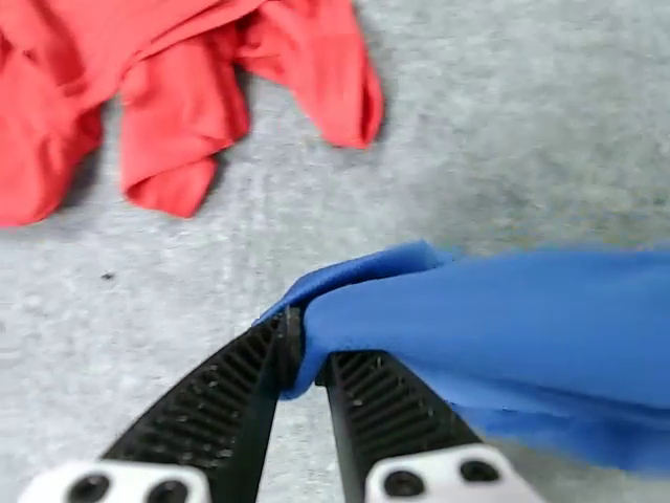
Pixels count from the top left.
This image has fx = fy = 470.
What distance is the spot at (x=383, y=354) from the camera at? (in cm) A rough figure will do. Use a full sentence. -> The spot at (x=383, y=354) appears at a camera distance of 11 centimetres.
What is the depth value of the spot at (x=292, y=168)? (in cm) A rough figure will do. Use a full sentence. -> In this image, the depth of the spot at (x=292, y=168) is roughly 29 centimetres.
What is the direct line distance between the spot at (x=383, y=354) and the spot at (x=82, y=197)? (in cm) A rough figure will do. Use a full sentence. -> The Euclidean distance from the spot at (x=383, y=354) to the spot at (x=82, y=197) measures 26 centimetres.
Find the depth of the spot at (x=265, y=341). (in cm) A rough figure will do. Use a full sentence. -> Relative to the camera, the spot at (x=265, y=341) sits at a depth of 12 centimetres.
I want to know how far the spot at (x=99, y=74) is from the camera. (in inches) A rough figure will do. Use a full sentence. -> Measured from the camera, the spot at (x=99, y=74) is 11 inches away.
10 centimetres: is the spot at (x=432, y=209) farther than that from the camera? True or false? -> true
